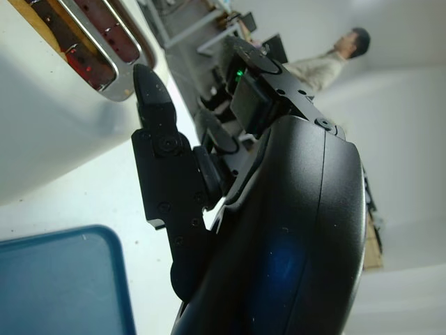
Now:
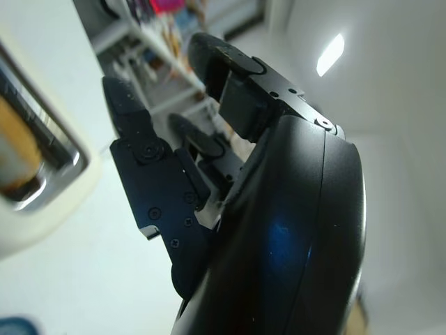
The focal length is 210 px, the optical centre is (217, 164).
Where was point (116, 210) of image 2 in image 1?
hidden
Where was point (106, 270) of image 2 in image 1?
hidden
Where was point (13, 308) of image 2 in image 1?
[85, 222]
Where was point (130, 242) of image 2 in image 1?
hidden
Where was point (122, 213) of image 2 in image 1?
hidden
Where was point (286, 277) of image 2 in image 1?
on the gripper
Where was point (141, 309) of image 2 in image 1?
hidden
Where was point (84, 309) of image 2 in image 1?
[146, 226]
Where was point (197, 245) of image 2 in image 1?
on the gripper
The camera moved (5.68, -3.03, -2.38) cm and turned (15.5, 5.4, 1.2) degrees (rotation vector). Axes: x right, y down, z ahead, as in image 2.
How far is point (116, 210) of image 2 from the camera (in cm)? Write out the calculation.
Match in image 1: hidden, so can't triangulate
Estimated depth ≈ 43.3 cm
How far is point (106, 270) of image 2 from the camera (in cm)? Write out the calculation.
Match in image 1: hidden, so can't triangulate
Estimated depth ≈ 35.9 cm
